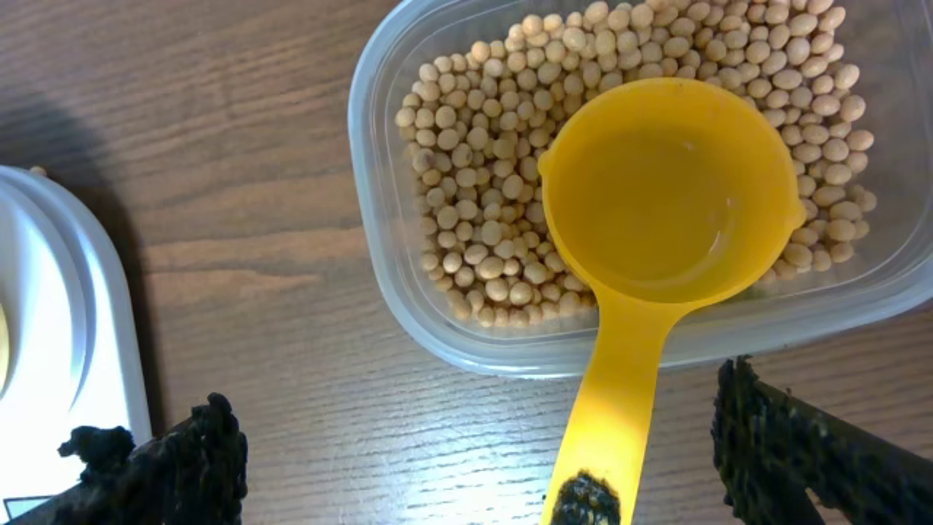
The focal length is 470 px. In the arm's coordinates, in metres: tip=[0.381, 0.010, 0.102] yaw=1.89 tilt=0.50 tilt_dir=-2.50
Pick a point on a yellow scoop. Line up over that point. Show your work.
Yellow scoop: at (664, 219)
Spot straight below the gripper: (488, 383)
Error right in the picture ≈ 0.053 m
Error up in the picture ≈ 0.050 m
Picture right, in the arm's axes = (cos(yaw), sin(yaw)) = (cos(1.89), sin(1.89)) = (-0.314, 0.949)
Picture up, in the arm's axes = (-sin(yaw), cos(yaw)) = (-0.949, -0.314)
Move = error right · picture right + error up · picture up = 0.053 · (-0.314, 0.949) + 0.050 · (-0.949, -0.314) = (-0.064, 0.035) m
Goal = tip + move = (0.381, 0.010) + (-0.064, 0.035) = (0.317, 0.045) m
Length of the move = √((-0.064)² + 0.035²) = 0.073 m
Lined up already (within 0.02 m)? 0.073 ≥ 0.02, so no
